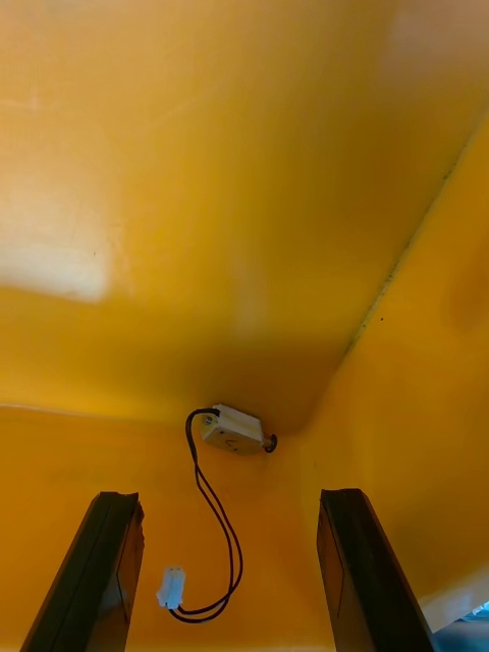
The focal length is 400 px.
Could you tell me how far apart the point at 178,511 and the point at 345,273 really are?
9.1 centimeters
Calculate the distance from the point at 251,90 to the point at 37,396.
11.5 centimeters
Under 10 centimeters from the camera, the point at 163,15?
Yes
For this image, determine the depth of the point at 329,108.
8.5 centimeters
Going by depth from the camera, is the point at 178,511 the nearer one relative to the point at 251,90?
No
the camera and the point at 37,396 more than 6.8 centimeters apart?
Yes
